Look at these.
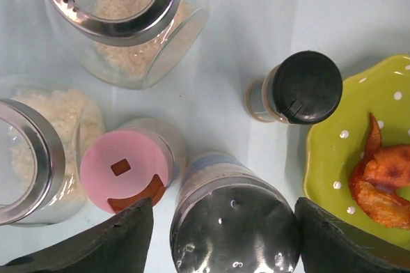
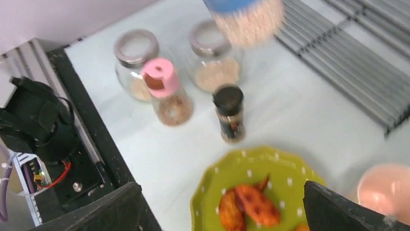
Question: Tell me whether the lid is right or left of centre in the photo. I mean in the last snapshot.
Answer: left

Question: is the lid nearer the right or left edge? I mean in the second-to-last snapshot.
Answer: right

